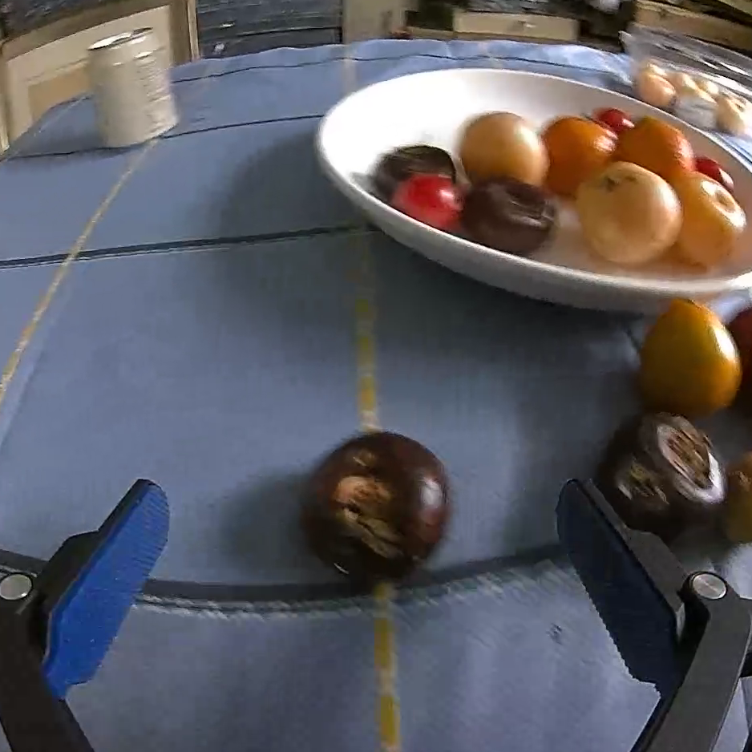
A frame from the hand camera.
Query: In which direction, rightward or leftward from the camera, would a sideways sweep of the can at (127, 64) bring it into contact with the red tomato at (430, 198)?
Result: Rightward
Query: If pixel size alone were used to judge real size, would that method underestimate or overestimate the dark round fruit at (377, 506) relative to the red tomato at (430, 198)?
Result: Overestimate
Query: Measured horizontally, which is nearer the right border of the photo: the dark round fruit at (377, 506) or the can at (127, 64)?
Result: The dark round fruit
